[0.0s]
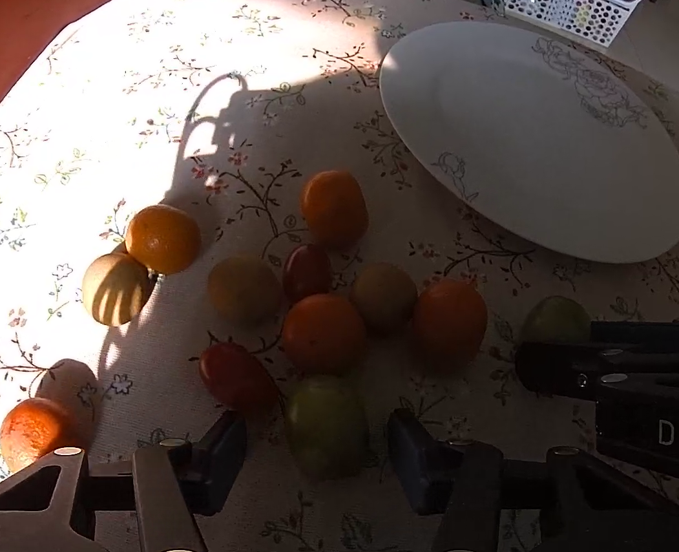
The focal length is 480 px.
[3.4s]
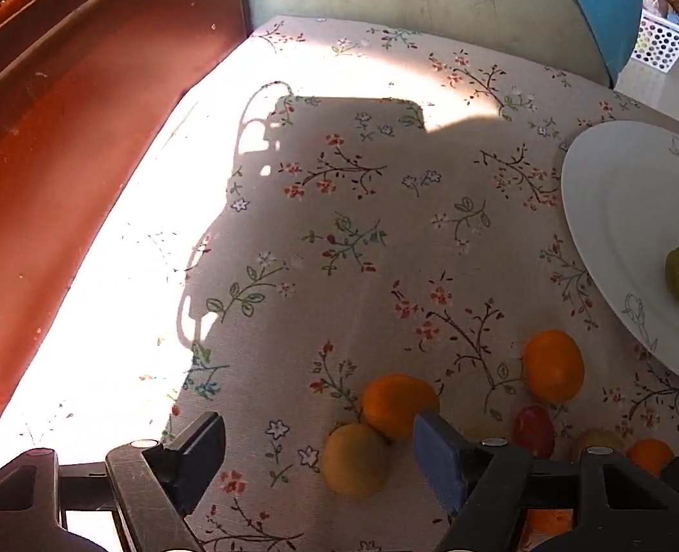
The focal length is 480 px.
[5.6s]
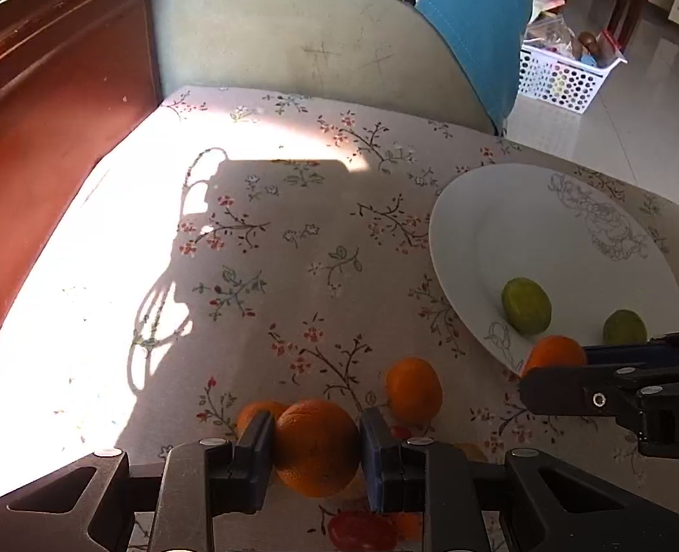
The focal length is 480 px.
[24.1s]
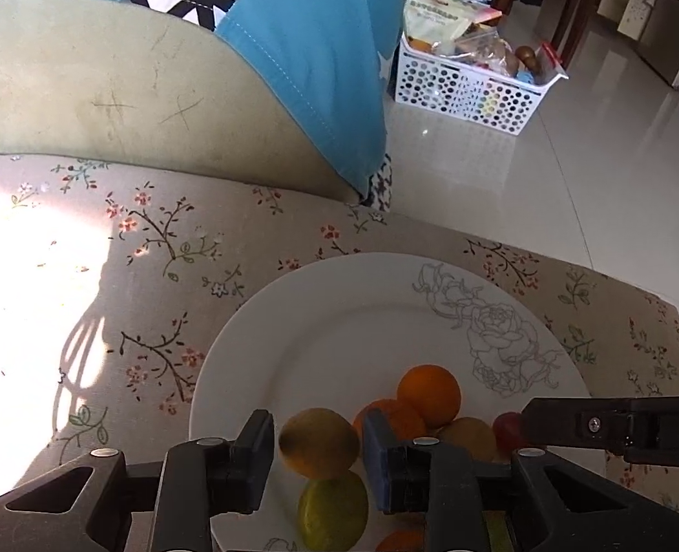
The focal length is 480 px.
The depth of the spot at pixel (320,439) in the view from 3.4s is 19.9cm.
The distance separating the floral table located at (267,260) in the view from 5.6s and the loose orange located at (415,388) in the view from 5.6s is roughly 12.7cm.
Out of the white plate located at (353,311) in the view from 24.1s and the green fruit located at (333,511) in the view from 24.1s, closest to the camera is the green fruit.
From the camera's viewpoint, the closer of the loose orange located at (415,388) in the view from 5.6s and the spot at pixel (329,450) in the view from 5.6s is the spot at pixel (329,450) in the view from 5.6s.
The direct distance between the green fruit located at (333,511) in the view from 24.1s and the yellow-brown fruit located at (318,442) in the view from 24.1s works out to 5.1cm.
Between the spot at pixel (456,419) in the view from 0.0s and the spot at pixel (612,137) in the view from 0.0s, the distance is 22.3cm.
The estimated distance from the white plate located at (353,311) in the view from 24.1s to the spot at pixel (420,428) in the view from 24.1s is 7.8cm.
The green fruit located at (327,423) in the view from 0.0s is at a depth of 14.8cm.
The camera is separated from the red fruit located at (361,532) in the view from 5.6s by 18.8cm.
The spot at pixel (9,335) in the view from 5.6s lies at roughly 24.3cm from the camera.
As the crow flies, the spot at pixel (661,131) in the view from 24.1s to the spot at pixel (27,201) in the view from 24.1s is 212.3cm.
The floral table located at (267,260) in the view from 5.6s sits 29.9cm from the camera.
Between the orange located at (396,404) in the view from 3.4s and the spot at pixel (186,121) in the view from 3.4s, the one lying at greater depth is the spot at pixel (186,121) in the view from 3.4s.
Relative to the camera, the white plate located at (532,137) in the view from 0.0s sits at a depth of 26.1cm.
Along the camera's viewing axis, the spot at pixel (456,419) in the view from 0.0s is 17.2cm out.
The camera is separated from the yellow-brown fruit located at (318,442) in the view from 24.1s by 13.5cm.
